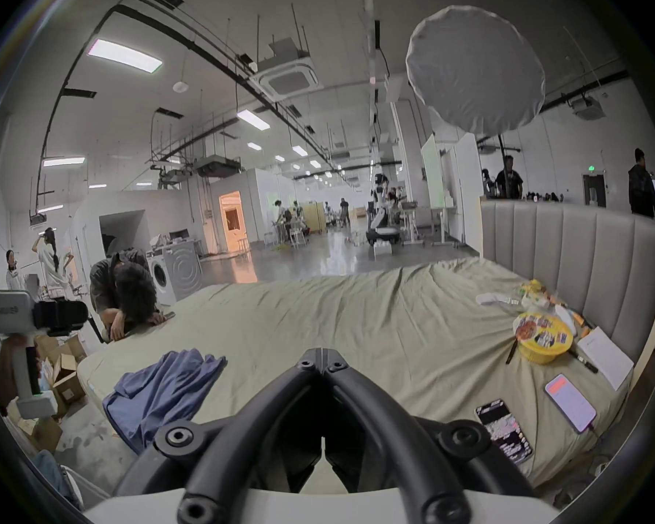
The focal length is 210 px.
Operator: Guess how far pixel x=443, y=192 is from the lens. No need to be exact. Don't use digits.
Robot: three hundred thirty-two centimetres
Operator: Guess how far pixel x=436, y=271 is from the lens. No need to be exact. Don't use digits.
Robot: ninety-eight centimetres
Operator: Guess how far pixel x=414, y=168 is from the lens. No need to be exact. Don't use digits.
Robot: five hundred twenty-one centimetres
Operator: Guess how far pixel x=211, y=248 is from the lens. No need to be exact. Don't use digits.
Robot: six hundred eighty-seven centimetres
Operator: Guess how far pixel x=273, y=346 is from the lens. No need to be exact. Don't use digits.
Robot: sixty centimetres
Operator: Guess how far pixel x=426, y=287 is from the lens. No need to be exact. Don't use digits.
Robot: eighty-four centimetres
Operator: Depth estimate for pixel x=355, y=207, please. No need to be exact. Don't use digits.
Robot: seven hundred one centimetres
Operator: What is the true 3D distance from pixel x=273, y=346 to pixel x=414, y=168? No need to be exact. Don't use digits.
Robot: six hundred six centimetres
